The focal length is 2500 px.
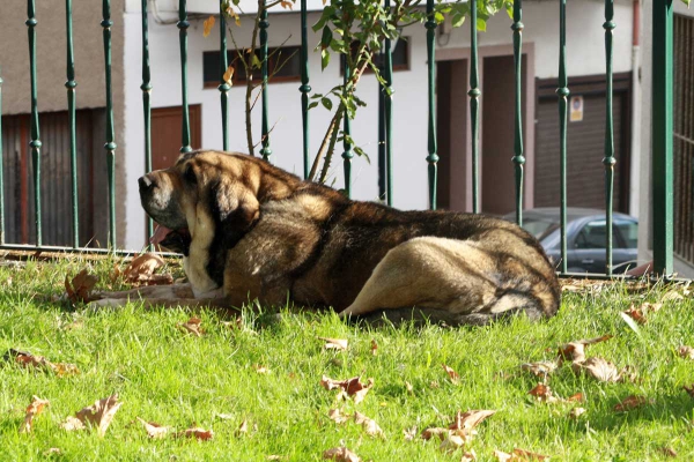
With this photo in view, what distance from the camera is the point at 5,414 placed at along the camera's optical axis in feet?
29.1

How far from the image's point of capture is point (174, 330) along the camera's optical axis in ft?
36.3

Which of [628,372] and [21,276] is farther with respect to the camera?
[21,276]

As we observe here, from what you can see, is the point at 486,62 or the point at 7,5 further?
the point at 486,62

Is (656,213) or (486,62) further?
(486,62)

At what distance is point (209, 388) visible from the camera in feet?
31.5

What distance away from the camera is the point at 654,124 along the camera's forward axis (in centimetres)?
1348

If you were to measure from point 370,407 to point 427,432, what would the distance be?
509 mm

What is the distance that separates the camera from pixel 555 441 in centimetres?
864

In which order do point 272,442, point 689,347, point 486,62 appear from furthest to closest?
point 486,62 > point 689,347 > point 272,442

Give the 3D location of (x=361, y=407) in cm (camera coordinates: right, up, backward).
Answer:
(5, -65, -925)

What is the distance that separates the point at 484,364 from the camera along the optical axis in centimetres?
1022

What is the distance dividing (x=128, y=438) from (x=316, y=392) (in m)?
1.26

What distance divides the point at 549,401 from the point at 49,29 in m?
28.3

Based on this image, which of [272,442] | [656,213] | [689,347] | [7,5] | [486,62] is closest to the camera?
[272,442]

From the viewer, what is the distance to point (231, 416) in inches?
355

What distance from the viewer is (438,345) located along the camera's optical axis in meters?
10.6

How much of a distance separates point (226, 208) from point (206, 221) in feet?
0.52

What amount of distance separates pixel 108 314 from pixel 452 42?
1412 inches

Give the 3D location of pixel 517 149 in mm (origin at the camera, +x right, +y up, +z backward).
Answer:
(955, 457, -13993)

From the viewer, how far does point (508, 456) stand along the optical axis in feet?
27.4

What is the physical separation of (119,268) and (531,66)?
37188mm

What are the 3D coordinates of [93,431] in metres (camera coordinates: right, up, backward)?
(-0.87, -0.69, -8.57)
